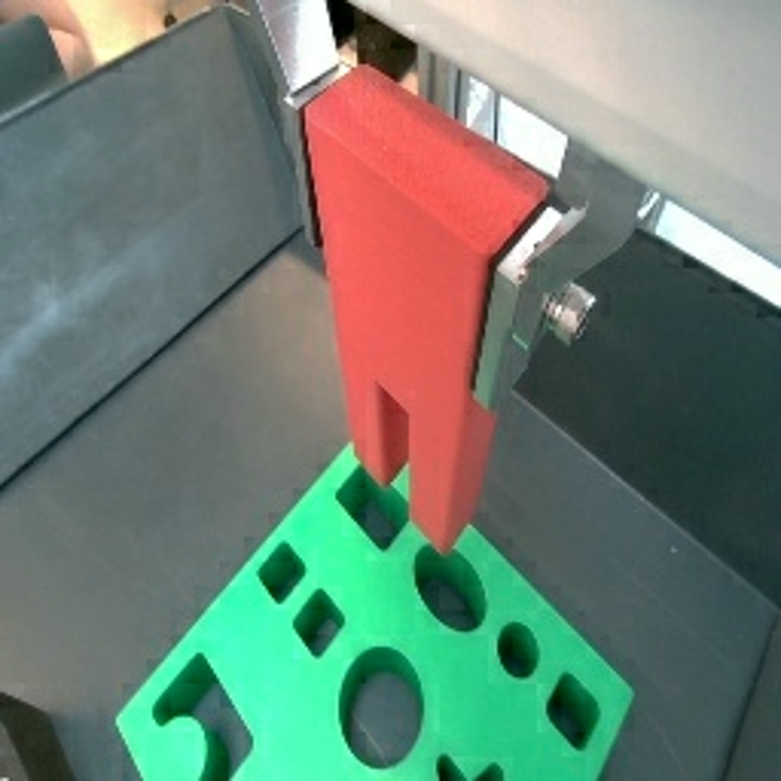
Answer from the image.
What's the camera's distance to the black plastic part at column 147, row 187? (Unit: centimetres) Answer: about 49.7 cm
